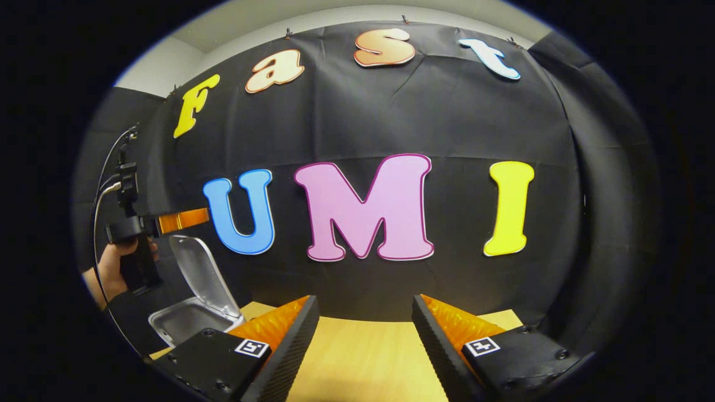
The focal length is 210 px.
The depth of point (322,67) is 49 centimetres.
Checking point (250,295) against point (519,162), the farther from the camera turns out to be point (250,295).
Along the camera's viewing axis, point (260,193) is 55 centimetres out.
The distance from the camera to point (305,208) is 53 centimetres.
